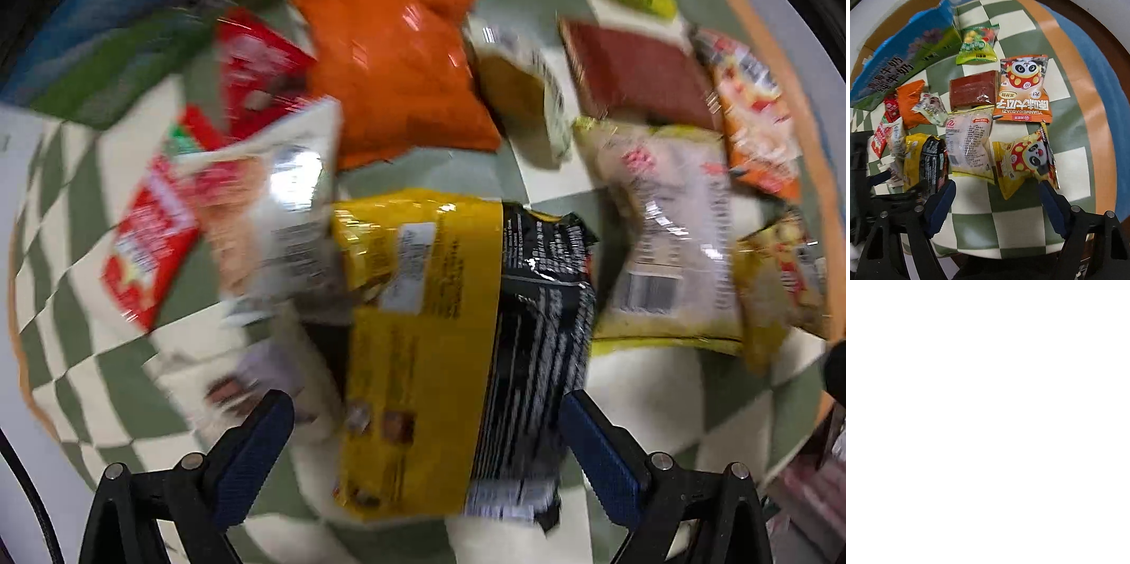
Is the blue cardboard box seen at [896, 64] farther from the camera than the point at [1088, 73], or is it the other way around? Use a full sentence.
Of the blue cardboard box seen at [896, 64] and the point at [1088, 73], the camera is farther from the blue cardboard box seen at [896, 64].
In this picture, how far from the camera is the point at [1053, 48]? (Unit: mm) Use a full sentence.
The point at [1053, 48] lies at roughly 169 millimeters from the camera.
Find the distance between the blue cardboard box seen at [896, 64] and the checked green-and-white cloth seen at [1019, 219]. (Unit: mm) Use a full sentence.
The 3D distance between the blue cardboard box seen at [896, 64] and the checked green-and-white cloth seen at [1019, 219] comes to 363 millimeters.
From the viewpoint of this shot, is the checked green-and-white cloth seen at [1019, 219] under 80 millimeters away? Return a boolean.
false
